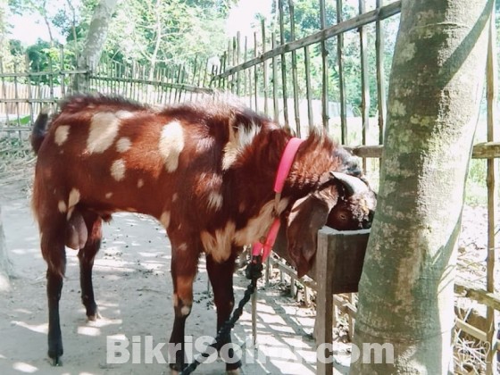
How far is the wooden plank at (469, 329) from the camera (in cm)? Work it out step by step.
Edges: (455, 321), (486, 338)
Physical size: about 18.9 cm
Apparent size = sqrt((486 - 455)^2 + (338 - 321)^2) = 35 px
Focal length: about 480 px
Distance from the camera = focal length * physical size / apparent size = 480 * 18.9 / 35 = 259.2 cm
